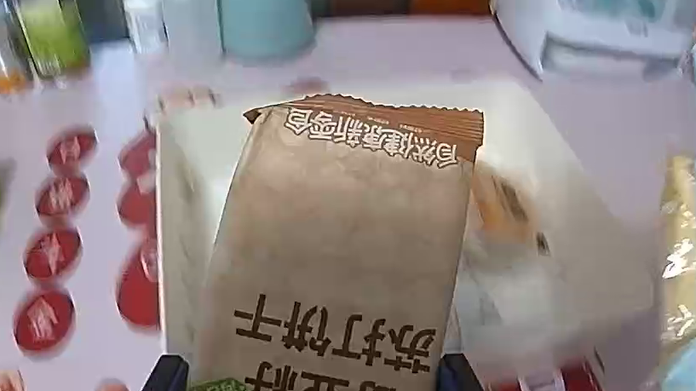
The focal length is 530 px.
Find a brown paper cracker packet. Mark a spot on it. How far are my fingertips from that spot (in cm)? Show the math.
Where the fingertips would meet: at (303, 371), depth ≈ 13.1 cm
Brown paper cracker packet: at (332, 339), depth ≈ 11.0 cm
Forward = object depth − fingertip depth = 11.0 − 13.1 = -2.1 cm
Right of the fingertips ≈ 0.6 cm
Down from the fingertips ≈ -1.3 cm
Straight-line distance = √(forward² + right² + down²) = √((-2.1)² + 0.6² + (-1.3)²) = 2.5 cm
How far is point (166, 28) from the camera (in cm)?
54.1
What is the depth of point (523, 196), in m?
0.450
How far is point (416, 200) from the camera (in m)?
0.116
